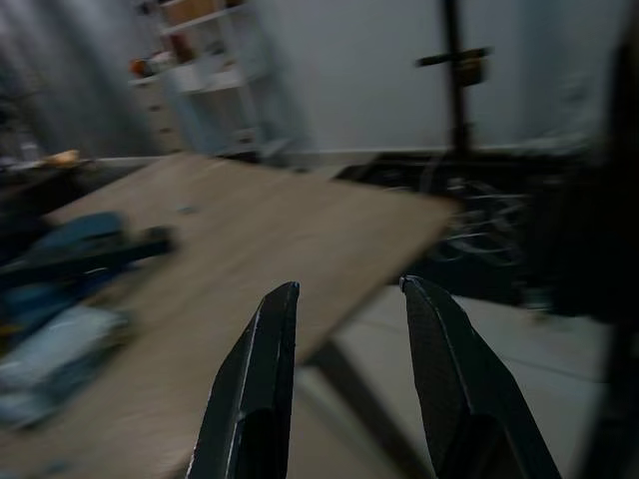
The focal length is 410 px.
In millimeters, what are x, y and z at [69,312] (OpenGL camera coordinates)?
(-225, -71, -372)

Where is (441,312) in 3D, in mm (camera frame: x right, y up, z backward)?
(26, -17, -87)

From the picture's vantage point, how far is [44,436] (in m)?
0.279

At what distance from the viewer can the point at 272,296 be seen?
0.096 m

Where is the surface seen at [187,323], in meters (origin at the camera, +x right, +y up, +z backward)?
(-0.109, -0.075, -0.343)

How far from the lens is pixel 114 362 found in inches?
12.85

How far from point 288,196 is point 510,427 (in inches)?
18.05

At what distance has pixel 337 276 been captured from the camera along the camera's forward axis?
1.101 ft

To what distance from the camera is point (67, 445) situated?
10.46 inches

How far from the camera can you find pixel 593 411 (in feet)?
2.831

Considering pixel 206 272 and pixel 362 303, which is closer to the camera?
pixel 362 303

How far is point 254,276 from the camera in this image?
374mm

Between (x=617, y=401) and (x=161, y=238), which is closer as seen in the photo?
(x=161, y=238)

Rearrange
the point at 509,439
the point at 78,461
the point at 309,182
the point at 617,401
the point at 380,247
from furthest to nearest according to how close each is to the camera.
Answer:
1. the point at 617,401
2. the point at 309,182
3. the point at 380,247
4. the point at 78,461
5. the point at 509,439

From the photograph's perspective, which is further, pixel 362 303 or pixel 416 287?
pixel 362 303

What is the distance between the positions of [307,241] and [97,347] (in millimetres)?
198

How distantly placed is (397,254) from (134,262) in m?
0.304

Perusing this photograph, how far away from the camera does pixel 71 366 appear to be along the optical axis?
308 millimetres

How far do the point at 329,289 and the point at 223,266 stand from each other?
133 millimetres

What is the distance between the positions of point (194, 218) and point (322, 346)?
31.7 cm

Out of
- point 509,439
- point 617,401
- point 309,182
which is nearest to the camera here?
point 509,439

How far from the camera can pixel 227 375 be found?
75 mm
